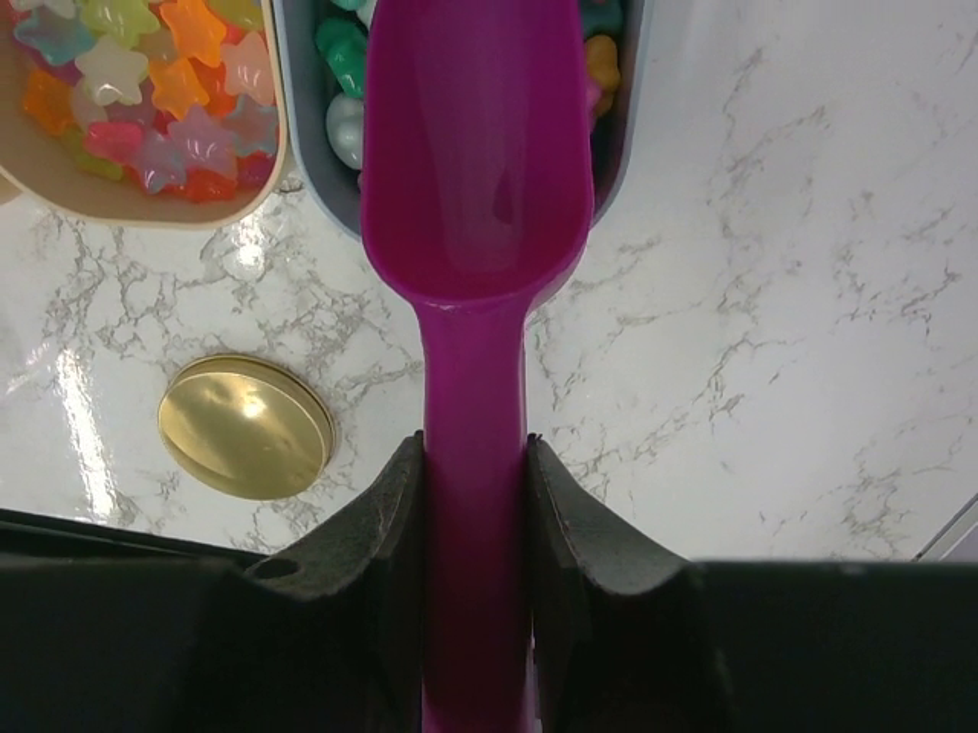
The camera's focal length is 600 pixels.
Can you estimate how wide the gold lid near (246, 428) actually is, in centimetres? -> approximately 8.1 centimetres
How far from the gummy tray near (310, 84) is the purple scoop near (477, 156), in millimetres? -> approximately 92 millimetres
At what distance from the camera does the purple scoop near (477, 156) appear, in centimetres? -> approximately 12.1 centimetres
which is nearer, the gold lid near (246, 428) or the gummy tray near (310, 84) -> the gummy tray
